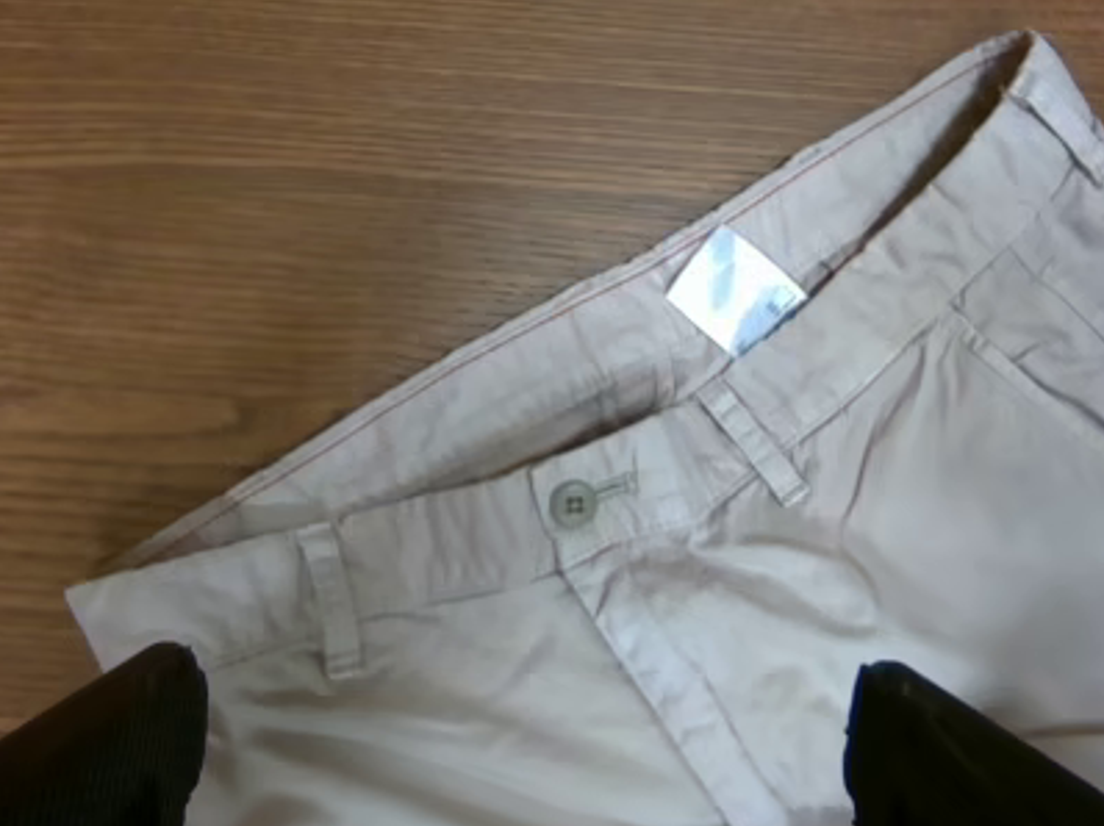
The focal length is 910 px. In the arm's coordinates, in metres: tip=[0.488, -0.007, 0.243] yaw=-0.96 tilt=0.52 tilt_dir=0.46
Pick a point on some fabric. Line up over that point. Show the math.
Fabric: at (533, 683)
Where the gripper would land: (475, 505)
Error right in the image ≈ 0.022 m
Error up in the image ≈ -0.064 m
Image right, in the arm's axes = (cos(yaw), sin(yaw)) = (cos(-0.96), sin(-0.96)) = (0.574, -0.819)
Image up, in the arm's axes = (-sin(yaw), cos(yaw)) = (0.819, 0.574)
Move = error right * image right + error up * image up = 0.022 * (0.574, -0.819) + (-0.064) * (0.819, 0.574) = (-0.040, -0.055) m
Target = tip + move = (0.488, -0.007) + (-0.040, -0.055) = (0.448, -0.062) m
Distance to move = sqrt((-0.040)^2 + (-0.055)^2) = 0.068 m
Lined up to begin with (within 0.02 m)? 0.068 >= 0.02, so no
